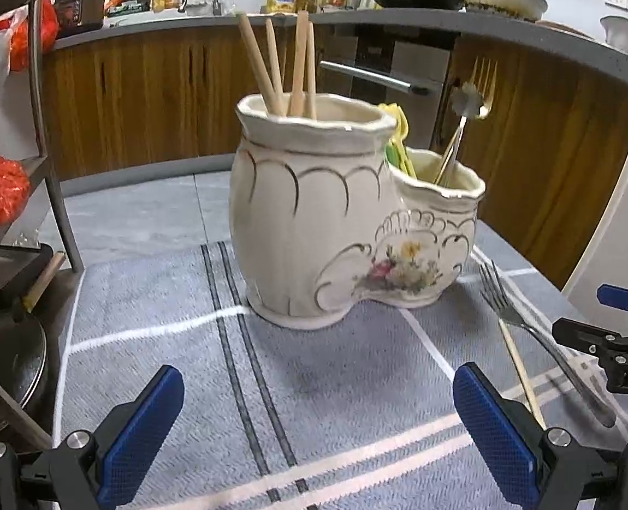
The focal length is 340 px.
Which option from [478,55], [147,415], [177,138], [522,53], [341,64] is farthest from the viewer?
[177,138]

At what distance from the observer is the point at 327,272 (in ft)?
0.576

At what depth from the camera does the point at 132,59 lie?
1.111 m

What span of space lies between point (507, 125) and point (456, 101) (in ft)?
1.129

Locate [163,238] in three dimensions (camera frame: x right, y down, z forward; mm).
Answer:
(-549, -67, 1139)

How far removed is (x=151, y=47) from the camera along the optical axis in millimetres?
1116

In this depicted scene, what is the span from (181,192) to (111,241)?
43.3 centimetres

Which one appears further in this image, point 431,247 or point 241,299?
point 241,299

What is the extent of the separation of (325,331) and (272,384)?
53mm

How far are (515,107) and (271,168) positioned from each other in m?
0.507

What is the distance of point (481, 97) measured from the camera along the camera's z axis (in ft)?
0.707

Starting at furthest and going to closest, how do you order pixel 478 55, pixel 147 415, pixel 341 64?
pixel 341 64 → pixel 478 55 → pixel 147 415

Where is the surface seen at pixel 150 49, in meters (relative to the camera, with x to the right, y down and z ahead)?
(-0.696, -0.894, 1.121)

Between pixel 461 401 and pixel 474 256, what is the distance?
0.789 feet

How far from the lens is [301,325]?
0.211m

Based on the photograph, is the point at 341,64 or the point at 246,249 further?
the point at 341,64

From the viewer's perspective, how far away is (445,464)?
0.470 ft

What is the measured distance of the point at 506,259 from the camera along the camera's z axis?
312 millimetres

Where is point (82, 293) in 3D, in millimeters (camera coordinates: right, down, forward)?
(-177, 26, 212)

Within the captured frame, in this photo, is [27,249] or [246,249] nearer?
[246,249]

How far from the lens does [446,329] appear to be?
0.744 feet

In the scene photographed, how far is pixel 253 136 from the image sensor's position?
5.94 inches

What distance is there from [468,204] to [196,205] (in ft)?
4.272
